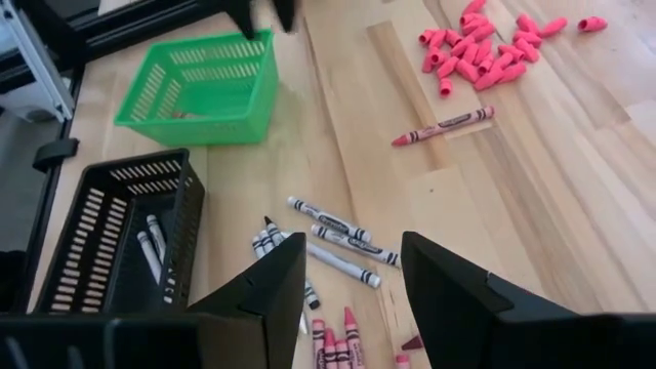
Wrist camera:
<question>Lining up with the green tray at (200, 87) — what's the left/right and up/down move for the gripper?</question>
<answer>left 16.3 centimeters and up 2.8 centimeters</answer>
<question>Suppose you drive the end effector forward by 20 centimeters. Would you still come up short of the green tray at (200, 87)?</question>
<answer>yes</answer>
